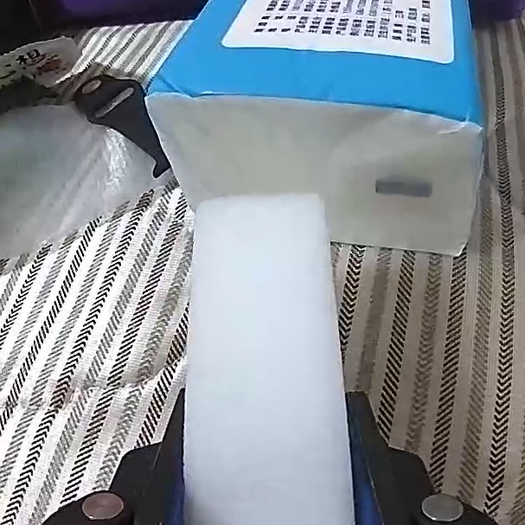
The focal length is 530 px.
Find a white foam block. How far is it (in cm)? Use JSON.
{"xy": [269, 480], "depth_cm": 8.6}
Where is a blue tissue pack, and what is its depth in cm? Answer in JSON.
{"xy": [327, 70], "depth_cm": 12.7}
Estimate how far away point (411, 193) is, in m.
0.140
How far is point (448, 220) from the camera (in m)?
0.146
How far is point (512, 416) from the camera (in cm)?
13.1
